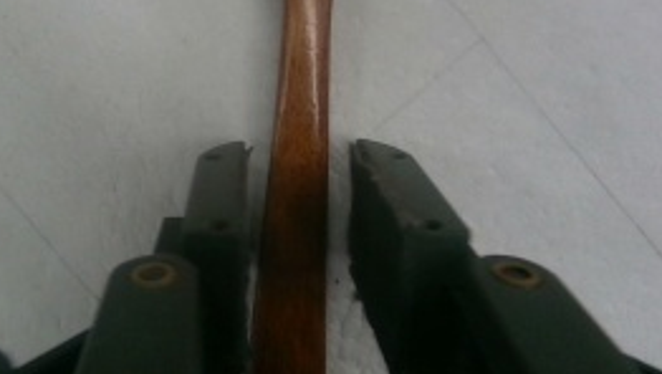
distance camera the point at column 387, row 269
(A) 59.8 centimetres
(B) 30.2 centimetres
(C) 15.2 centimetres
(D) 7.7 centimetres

(D) 7.7 centimetres

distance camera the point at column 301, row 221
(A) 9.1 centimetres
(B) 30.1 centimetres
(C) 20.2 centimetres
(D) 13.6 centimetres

(A) 9.1 centimetres

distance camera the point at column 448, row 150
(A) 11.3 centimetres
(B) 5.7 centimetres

(A) 11.3 centimetres

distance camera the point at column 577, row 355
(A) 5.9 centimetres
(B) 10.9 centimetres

(A) 5.9 centimetres

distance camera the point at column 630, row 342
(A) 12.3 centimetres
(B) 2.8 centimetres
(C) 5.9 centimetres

(A) 12.3 centimetres

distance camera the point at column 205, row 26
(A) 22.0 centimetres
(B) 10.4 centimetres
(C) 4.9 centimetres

(B) 10.4 centimetres

